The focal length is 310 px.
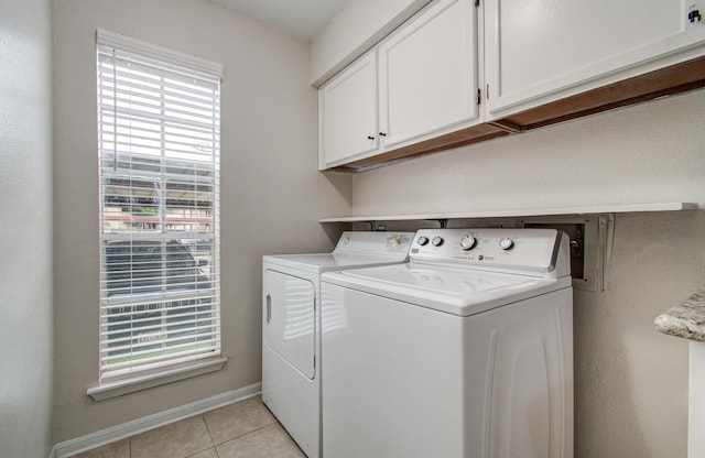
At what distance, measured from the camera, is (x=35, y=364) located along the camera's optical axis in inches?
45.4

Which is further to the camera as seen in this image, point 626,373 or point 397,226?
point 397,226

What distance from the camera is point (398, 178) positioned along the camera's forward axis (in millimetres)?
2168

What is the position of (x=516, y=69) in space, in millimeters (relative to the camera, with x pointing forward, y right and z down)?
(1191, 638, -621)

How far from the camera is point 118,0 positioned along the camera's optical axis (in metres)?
1.67

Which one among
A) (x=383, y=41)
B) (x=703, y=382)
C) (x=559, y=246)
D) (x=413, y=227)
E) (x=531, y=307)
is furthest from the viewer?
(x=413, y=227)

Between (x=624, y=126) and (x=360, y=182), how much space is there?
5.48 ft

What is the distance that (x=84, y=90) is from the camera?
1.57 meters

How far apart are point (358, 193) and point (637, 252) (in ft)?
5.84

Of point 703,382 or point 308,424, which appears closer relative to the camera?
point 703,382

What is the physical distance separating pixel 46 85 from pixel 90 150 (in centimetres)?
32

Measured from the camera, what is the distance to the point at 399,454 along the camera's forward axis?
97 cm

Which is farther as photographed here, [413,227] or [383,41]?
[413,227]

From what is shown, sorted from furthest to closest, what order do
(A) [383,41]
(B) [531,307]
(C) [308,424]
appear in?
1. (A) [383,41]
2. (C) [308,424]
3. (B) [531,307]

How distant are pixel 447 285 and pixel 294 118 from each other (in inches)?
70.9

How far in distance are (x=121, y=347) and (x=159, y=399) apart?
384mm

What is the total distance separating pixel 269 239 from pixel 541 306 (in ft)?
5.57

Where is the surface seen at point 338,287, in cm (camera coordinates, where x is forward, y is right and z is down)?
(128, -6, 25)

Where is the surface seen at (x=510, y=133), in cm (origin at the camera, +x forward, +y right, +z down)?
(152, 79, -47)

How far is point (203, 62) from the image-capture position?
1.90 metres

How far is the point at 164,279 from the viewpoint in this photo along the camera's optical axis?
1800mm

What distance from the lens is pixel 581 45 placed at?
1.02 metres

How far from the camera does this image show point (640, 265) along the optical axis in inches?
45.4
